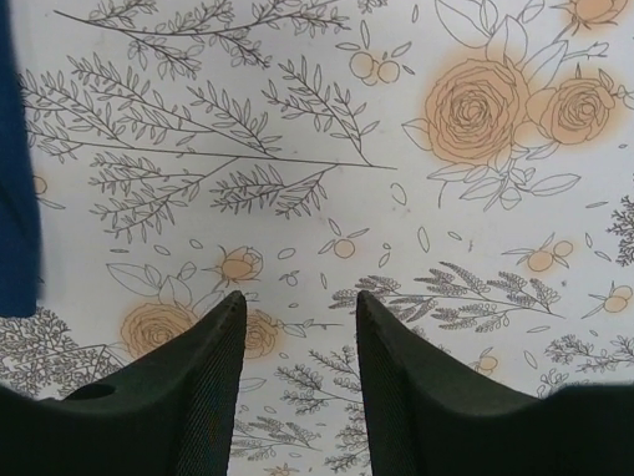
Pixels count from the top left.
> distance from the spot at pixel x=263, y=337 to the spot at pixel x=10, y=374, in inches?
5.1
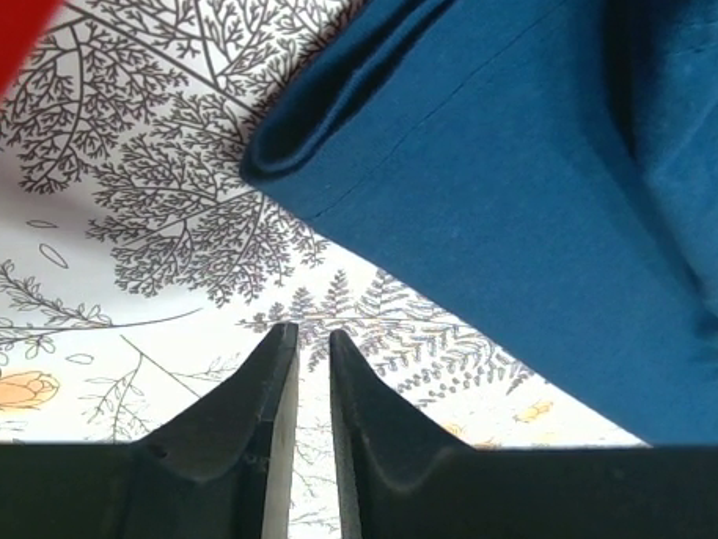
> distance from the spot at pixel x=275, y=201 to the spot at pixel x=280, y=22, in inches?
1.6
